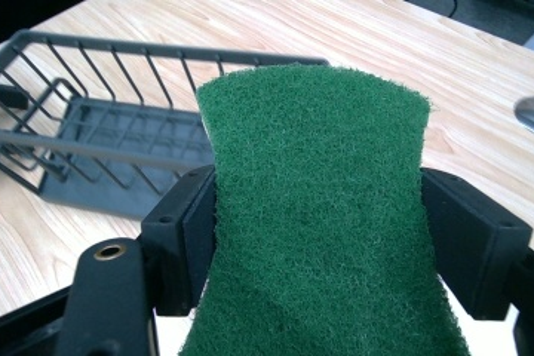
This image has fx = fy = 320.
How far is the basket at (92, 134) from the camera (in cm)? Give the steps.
Real size ≈ 12.9 cm
Opposite edges: (138, 217), (154, 44)
Size in the image = √((154 - 138)² + (217 - 44)²) = 174 px
Distance from the camera = focal length · real size / size in the image = 320 · 12.9 / 174 = 23.7 cm
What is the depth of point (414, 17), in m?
0.38
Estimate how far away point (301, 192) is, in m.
0.08
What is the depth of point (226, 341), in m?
0.07
